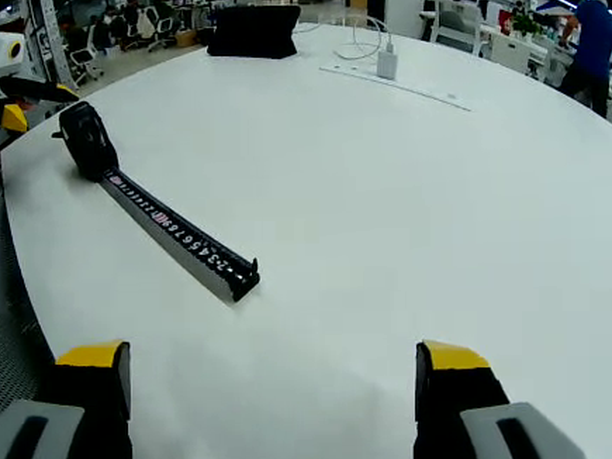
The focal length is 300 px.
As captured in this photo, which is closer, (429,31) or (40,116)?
(40,116)

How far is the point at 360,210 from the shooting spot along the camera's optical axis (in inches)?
9.92

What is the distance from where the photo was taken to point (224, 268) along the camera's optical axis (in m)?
0.19

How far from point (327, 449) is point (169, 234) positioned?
0.606 feet

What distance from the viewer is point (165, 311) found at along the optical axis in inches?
7.09

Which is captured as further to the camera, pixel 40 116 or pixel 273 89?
pixel 40 116

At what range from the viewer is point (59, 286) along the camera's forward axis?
0.18 meters

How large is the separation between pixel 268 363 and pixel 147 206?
17.3 cm

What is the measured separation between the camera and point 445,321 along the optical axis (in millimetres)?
181

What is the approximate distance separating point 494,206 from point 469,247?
7.4cm

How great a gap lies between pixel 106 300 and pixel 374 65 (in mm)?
623

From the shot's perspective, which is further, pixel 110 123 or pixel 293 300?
pixel 110 123

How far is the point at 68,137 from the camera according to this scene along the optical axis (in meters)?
0.25

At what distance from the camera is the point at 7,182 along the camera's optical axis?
28.6 centimetres

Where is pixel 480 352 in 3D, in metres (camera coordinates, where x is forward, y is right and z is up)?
(0.163, 0.118, -0.082)

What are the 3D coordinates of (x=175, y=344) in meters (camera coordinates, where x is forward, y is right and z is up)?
(0.165, -0.079, -0.074)

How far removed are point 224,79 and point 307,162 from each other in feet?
1.07

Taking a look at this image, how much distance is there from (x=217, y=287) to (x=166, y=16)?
544.3cm

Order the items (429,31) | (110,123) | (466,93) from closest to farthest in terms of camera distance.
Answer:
1. (110,123)
2. (466,93)
3. (429,31)

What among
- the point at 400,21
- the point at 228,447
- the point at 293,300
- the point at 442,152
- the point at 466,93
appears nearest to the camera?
the point at 228,447

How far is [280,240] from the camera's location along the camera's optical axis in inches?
8.99

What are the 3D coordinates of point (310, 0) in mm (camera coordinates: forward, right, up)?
(4890, 268, 4701)

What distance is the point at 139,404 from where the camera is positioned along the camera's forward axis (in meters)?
0.13
